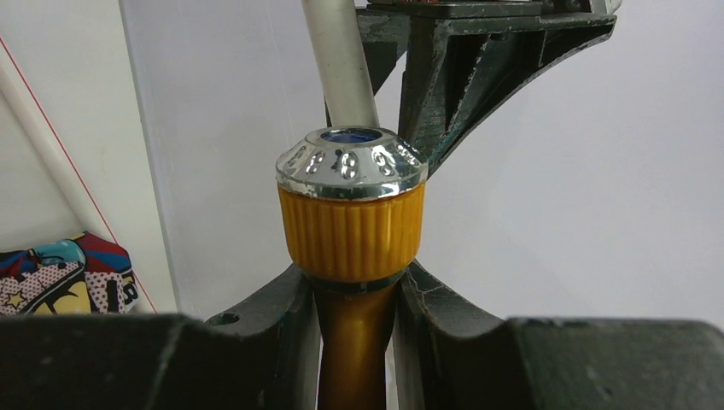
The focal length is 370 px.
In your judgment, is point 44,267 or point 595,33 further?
point 44,267

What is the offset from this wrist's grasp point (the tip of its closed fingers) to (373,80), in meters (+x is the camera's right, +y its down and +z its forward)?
(0.011, -0.103, 0.103)

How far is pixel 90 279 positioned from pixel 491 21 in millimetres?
446

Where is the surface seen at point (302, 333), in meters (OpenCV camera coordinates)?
(-0.013, 0.029, 0.084)

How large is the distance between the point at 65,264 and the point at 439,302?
420 millimetres

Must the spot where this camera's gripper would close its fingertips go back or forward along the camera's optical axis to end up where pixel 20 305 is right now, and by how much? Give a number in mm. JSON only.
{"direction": "forward", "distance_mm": 174}

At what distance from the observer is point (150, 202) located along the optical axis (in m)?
0.573

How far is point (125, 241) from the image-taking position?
19.96 inches

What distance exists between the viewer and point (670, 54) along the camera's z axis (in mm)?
505

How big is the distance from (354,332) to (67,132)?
519 millimetres

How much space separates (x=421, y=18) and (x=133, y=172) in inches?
21.73

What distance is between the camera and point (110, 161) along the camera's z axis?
510 mm

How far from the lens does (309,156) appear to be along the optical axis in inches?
3.54

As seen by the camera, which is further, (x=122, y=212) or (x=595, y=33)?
(x=122, y=212)

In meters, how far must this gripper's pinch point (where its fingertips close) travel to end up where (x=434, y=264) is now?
0.430

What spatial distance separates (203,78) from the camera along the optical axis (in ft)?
1.965

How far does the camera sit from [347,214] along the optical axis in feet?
0.276

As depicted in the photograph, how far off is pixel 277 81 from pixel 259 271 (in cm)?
30.4

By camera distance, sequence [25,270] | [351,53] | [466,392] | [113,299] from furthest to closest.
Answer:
[113,299] > [25,270] > [351,53] > [466,392]

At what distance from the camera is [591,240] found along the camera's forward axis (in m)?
0.529

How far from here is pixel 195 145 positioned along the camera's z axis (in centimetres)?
60.2

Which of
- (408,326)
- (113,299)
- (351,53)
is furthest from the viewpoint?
(113,299)

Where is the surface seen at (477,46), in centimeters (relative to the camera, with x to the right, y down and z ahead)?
(4.6, -6.3, 14.4)

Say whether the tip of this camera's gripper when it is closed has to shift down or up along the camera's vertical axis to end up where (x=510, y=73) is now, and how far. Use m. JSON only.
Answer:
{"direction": "up", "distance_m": 0.079}

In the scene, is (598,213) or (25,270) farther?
(598,213)

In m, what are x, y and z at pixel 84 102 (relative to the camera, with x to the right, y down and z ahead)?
(-0.367, -0.138, 0.488)

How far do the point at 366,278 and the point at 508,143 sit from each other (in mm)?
511
